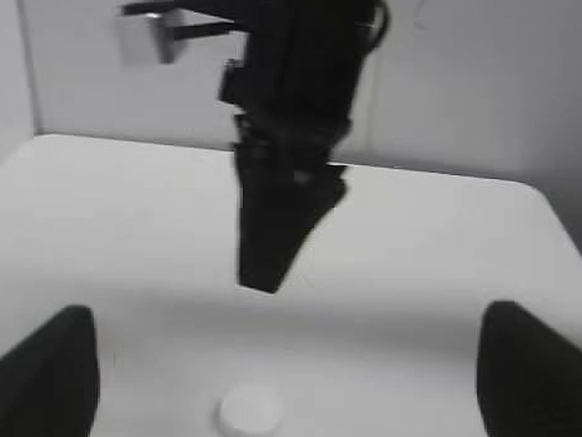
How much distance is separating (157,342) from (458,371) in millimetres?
215

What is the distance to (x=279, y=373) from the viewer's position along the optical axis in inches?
17.11

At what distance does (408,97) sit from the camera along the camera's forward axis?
65.8 centimetres

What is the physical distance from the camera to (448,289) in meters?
0.521

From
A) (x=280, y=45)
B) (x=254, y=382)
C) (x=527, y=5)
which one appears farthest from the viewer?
(x=527, y=5)

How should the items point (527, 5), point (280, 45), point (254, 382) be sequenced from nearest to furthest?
point (280, 45) → point (254, 382) → point (527, 5)

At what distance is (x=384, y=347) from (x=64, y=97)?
1.528 feet

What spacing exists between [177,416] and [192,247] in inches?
7.11

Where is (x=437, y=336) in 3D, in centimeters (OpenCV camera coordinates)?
(11.0, 8.8, 47.6)

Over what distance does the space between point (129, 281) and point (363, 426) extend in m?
0.221

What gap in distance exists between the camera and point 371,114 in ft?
2.201

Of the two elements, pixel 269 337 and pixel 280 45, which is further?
pixel 269 337

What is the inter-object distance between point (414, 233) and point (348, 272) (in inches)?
3.65

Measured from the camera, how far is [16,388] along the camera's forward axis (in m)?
0.084

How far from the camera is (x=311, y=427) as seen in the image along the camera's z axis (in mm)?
401

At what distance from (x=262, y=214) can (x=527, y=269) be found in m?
0.346

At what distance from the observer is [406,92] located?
65.5cm

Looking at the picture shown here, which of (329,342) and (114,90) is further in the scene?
(114,90)

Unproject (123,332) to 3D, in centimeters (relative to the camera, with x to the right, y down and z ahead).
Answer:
(-12.4, 8.4, 46.1)

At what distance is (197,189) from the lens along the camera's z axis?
0.637 meters

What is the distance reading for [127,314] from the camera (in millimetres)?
478

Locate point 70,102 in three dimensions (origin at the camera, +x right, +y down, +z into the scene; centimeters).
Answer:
(-25.4, -13.4, 69.8)
